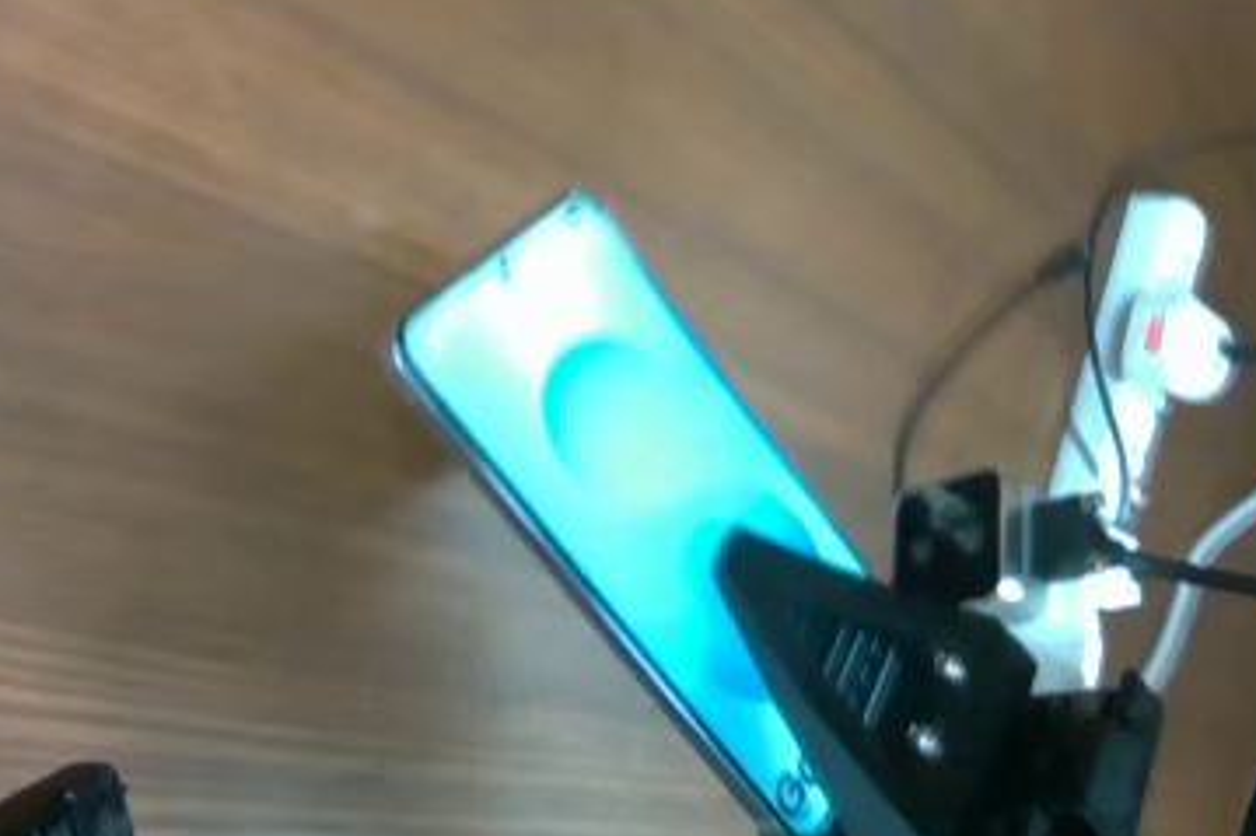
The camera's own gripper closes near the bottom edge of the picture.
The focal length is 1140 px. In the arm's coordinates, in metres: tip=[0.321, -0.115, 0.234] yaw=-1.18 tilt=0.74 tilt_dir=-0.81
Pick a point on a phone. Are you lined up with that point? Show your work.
Phone: at (558, 369)
Where the gripper would land if it went straight down: (41, 393)
Gap right in the image ≈ 0.077 m
Gap up in the image ≈ 0.014 m
Image right, in the arm's axes = (cos(yaw), sin(yaw)) = (cos(-1.18), sin(-1.18)) = (0.381, -0.925)
Image up, in the arm's axes = (-sin(yaw), cos(yaw)) = (0.925, 0.381)
Move = gap right × image right + gap up × image up = 0.077 × (0.381, -0.925) + 0.014 × (0.925, 0.381) = (0.042, -0.066) m
Target = tip + move = (0.321, -0.115) + (0.042, -0.066) = (0.363, -0.181) m
Distance to move = √(0.042² + (-0.066)²) = 0.078 m
Lined up (within 0.02 m)? 0.078 ≥ 0.02, so no
